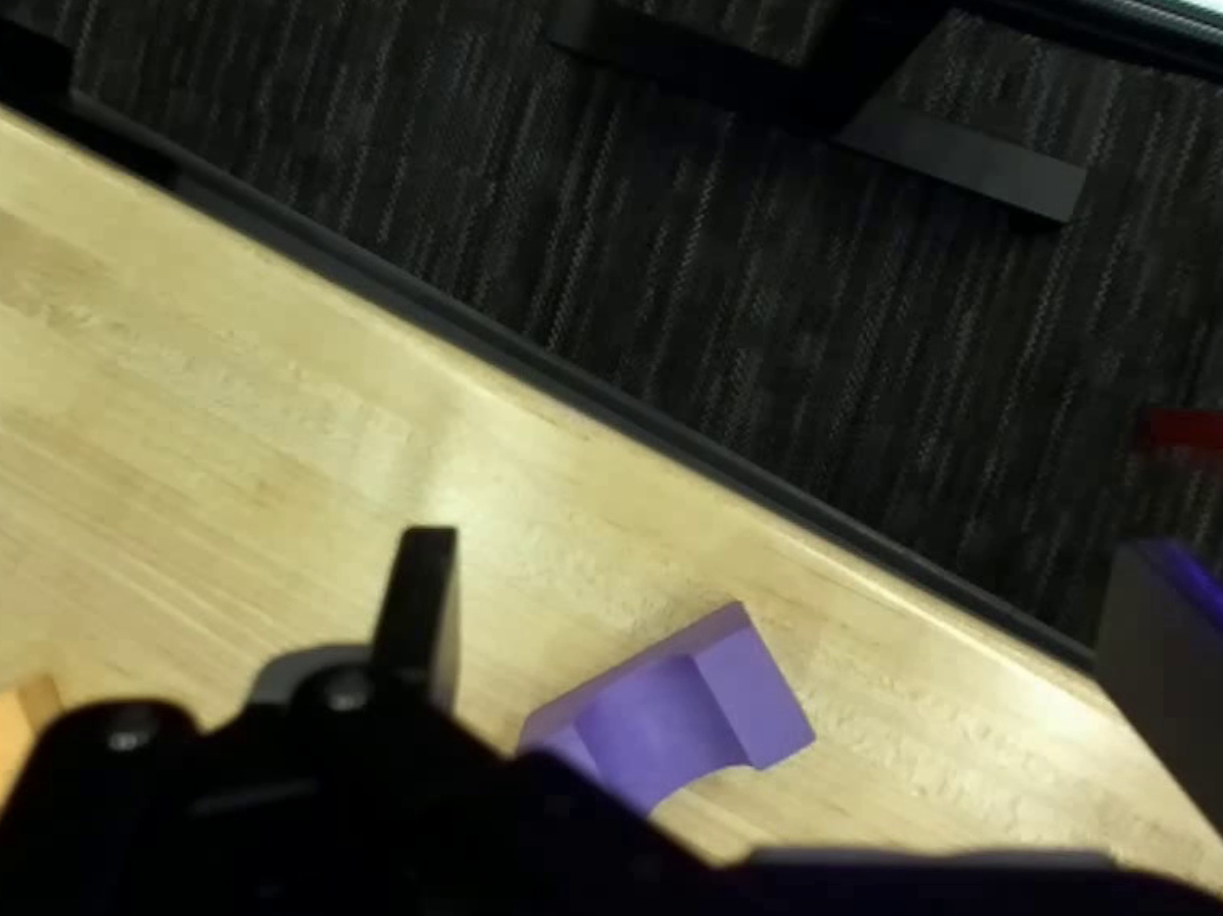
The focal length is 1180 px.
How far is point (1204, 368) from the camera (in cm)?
131.8
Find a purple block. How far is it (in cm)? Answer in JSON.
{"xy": [688, 710], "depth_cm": 34.0}
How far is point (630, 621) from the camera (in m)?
0.366
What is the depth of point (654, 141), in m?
1.343
